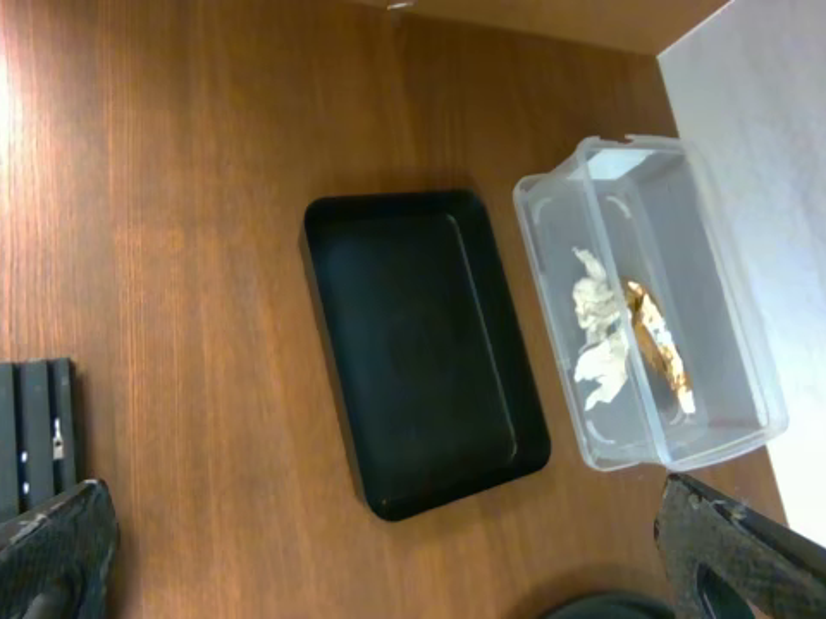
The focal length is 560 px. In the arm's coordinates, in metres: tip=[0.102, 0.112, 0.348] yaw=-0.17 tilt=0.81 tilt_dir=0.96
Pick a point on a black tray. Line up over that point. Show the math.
Black tray: at (446, 429)
Going straight down, the gripper lands at: (192, 464)
Offset right in the picture ≈ 0.220 m
Offset up in the picture ≈ 0.033 m
Picture right, in the arm's axes = (cos(yaw), sin(yaw)) = (cos(-0.17), sin(-0.17)) = (0.986, -0.169)
Picture up, in the arm's axes = (-sin(yaw), cos(yaw)) = (0.169, 0.986)
Move = offset right * picture right + offset up * picture up = 0.220 * (0.986, -0.169) + 0.033 * (0.169, 0.986) = (0.222, -0.005) m
Goal = tip + move = (0.102, 0.112) + (0.222, -0.005) = (0.324, 0.107) m
Length of the move = sqrt(0.222^2 + (-0.005)^2) = 0.222 m
Lined up already (within 0.02 m)? 0.222 >= 0.02, so no
